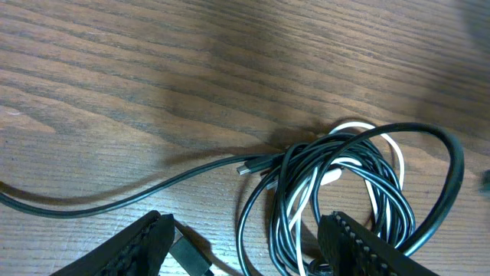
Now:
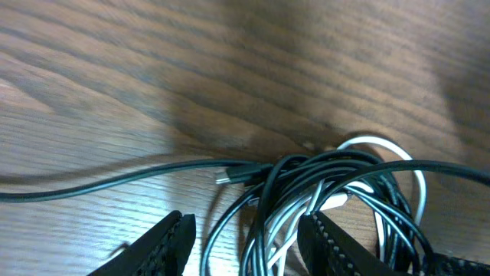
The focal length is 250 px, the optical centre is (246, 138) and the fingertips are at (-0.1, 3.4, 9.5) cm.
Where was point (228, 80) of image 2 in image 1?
[200, 94]
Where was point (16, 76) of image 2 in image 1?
[25, 105]
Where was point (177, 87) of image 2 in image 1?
[158, 103]
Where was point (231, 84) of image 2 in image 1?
[203, 97]
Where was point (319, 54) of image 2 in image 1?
[274, 67]
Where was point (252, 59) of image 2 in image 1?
[217, 75]
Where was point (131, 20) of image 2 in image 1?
[117, 53]
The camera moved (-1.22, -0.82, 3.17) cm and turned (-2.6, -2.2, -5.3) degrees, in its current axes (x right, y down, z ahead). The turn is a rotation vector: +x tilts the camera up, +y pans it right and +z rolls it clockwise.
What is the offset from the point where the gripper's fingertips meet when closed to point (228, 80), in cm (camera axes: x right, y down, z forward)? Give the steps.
In image 1: (200, 94)
Lens distortion: small
With the camera's turn undone = (200, 94) rotated by (2.6, 2.2, 5.3) degrees = (214, 79)
Shift in x = 214 - 228 = -14 px
Pixels from centre = 214 - 246 = -32 px
Depth = (focal length * move right - pixels from centre * move ahead) / shift = (250 * (-1.22) - (-32) * 3.17) / (-14) = (-305 - (-101.44)) / (-14) = -203.56 / (-14) = 14.5 cm
Right of the camera = (x - centre x) * depth / focal length = (228 - 246) * 14.5 / 250 = -1.0 cm
Down from the camera = (y - centre y) * depth / focal length = (80 - 138) * 14.5 / 250 = -3.4 cm
Offset = (right, down, depth) - fingertips = (-1.0, -3.4, 14.5) - (-0.1, 3.4, 9.5) = (-0.9, -6.8, 5.0) cm
Between the fingers? no
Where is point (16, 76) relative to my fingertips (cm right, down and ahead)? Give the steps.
In image 1: (25, 105)
Lens distortion: small
With the camera's turn undone = (25, 105) rotated by (2.6, 2.2, 5.3) degrees = (44, 75)
Shift in x = 44 - 16 = 28 px
Pixels from centre = 44 - 246 = -202 px
Depth = (focal length * move right - pixels from centre * move ahead) / shift = (250 * (-1.22) - (-202) * 3.17) / 28 = (-305 - (-640.34)) / 28 = 335.34 / 28 = 12.0 cm
Right of the camera ≈ -11.2 cm
Down from the camera ≈ -3.0 cm
Offset = (right, down, depth) - fingertips = (-11.2, -3.0, 12.0) - (-0.1, 3.4, 9.5) = (-11.1, -6.4, 2.5) cm
Between the fingers? no
